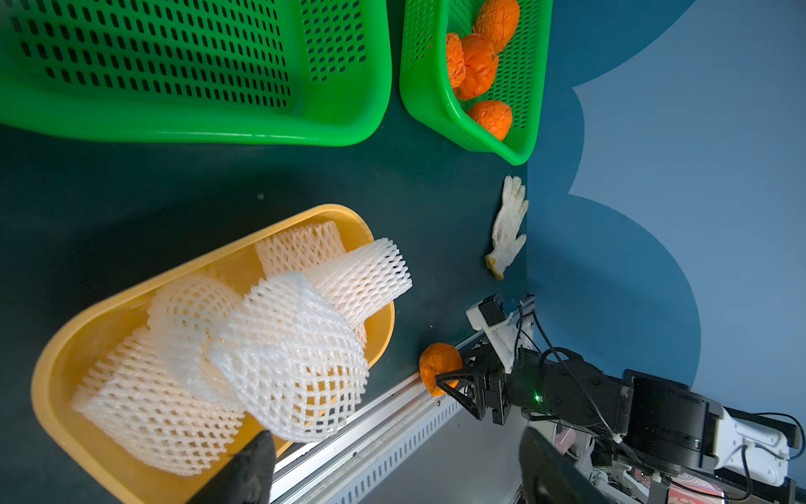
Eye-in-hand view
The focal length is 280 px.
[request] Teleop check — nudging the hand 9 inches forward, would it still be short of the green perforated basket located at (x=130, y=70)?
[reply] No
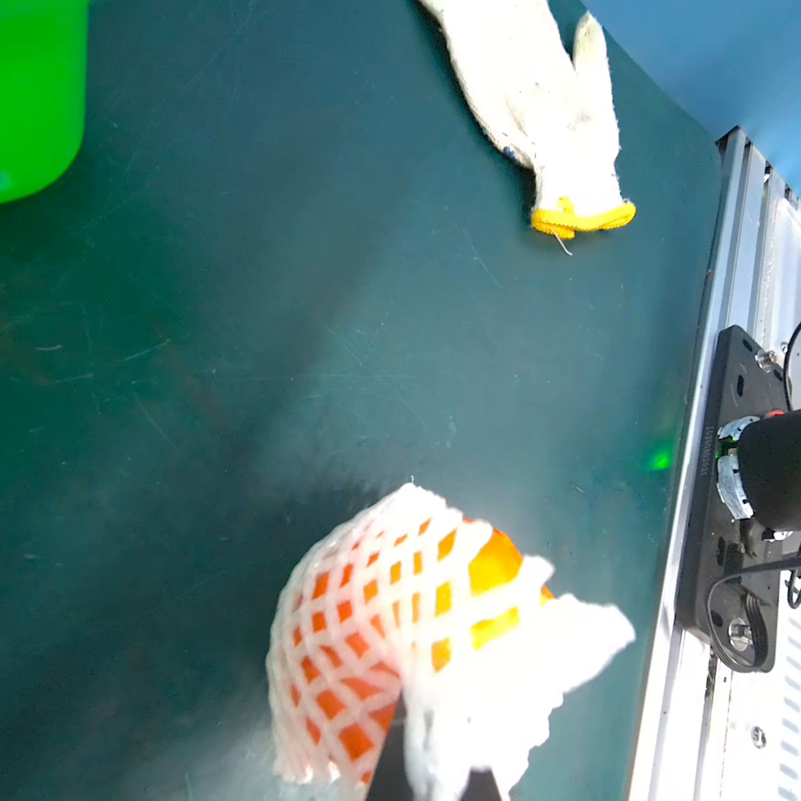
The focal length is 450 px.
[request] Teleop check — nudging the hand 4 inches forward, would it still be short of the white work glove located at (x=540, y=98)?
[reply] Yes
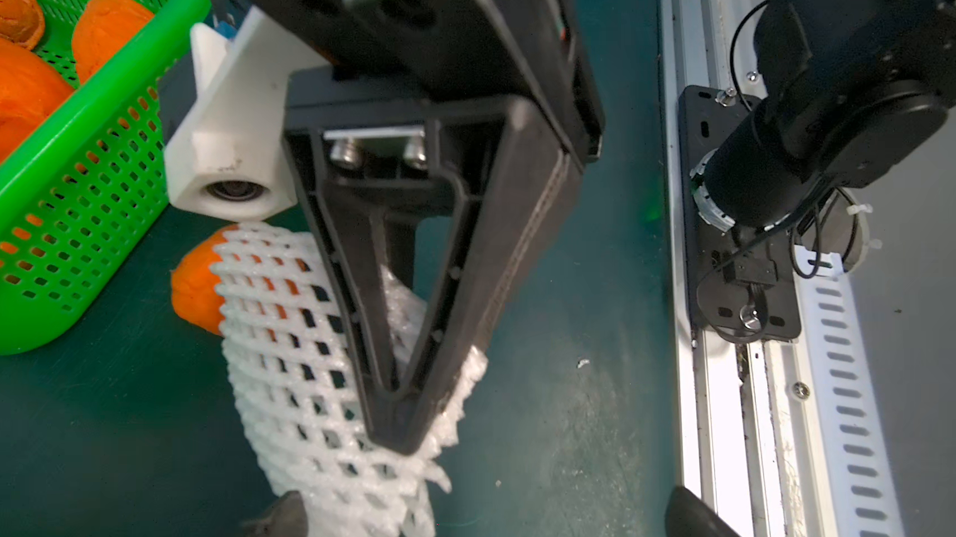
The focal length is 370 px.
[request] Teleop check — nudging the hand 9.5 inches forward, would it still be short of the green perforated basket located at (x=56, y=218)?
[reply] No
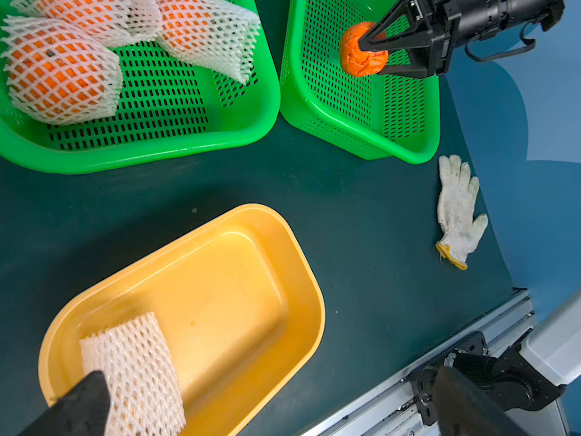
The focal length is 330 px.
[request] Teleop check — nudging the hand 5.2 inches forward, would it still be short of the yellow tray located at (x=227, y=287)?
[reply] Yes
